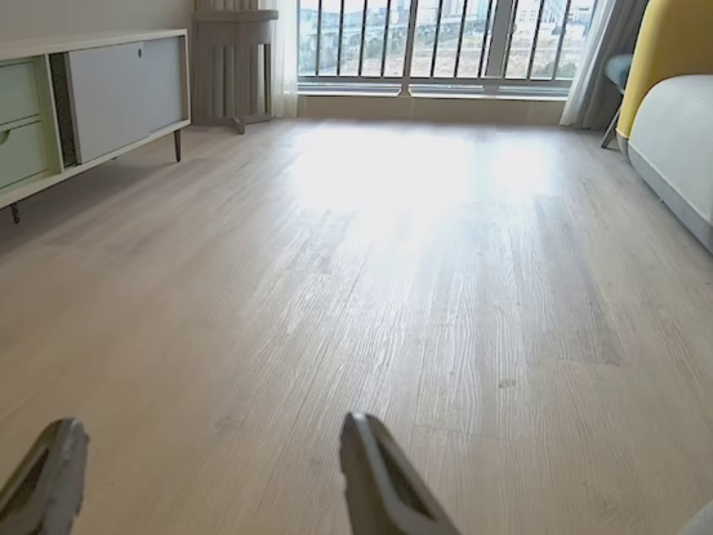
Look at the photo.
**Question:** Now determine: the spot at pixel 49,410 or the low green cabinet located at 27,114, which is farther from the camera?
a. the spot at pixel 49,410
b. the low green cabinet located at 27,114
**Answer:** b.

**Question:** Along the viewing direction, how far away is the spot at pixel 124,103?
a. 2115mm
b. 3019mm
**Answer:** a.

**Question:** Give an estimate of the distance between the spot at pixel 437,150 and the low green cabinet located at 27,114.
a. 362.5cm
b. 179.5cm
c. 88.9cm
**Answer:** b.

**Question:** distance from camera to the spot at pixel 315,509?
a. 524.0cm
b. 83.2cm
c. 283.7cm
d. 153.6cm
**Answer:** b.

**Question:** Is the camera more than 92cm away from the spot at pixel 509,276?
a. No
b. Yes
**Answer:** b.

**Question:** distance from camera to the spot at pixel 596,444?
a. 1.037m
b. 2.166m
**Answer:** a.

